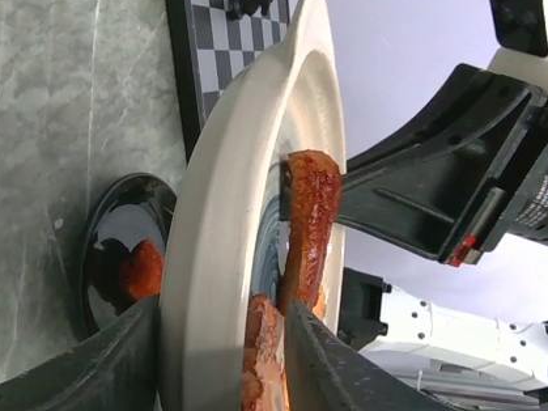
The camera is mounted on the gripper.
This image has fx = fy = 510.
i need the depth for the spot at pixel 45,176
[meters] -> 0.294 m.
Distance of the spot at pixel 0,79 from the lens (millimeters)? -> 265 mm.
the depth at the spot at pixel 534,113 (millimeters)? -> 265 mm.
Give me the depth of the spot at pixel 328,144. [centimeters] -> 25.7 cm.
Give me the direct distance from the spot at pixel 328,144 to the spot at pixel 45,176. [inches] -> 6.5 in.
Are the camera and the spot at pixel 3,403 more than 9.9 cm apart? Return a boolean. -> False
